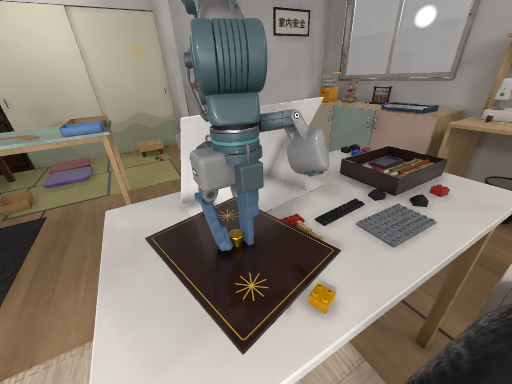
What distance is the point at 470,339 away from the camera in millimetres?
239

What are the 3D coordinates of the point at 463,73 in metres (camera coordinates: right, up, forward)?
(1.737, 0.992, 1.854)

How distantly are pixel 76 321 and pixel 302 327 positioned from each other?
4.503 feet

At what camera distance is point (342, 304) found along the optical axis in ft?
1.164

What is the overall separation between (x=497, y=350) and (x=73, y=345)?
4.861 ft

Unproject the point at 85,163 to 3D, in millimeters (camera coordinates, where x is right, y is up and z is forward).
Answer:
(-2467, 412, 3206)

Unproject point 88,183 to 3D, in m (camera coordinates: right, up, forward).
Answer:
(-2.045, 0.104, 2.705)

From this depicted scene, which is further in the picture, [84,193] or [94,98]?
[94,98]

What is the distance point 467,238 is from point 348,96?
2643mm

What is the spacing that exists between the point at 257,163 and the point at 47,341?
1481mm

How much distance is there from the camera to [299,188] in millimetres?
708

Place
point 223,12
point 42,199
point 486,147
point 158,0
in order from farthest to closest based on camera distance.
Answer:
point 158,0
point 42,199
point 486,147
point 223,12

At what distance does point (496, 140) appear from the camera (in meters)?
1.790

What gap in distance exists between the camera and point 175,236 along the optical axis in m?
0.387

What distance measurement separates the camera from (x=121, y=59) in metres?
3.287

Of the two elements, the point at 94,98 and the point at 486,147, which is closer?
the point at 486,147

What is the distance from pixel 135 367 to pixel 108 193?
2603mm

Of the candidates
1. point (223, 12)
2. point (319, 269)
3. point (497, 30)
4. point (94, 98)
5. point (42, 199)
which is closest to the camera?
point (223, 12)

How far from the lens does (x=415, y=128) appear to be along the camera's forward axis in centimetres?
188.6

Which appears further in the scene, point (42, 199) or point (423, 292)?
point (42, 199)

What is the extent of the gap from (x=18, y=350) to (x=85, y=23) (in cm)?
375.1

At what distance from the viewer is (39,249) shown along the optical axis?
1.664 meters

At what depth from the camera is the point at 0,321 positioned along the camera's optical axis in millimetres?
1165
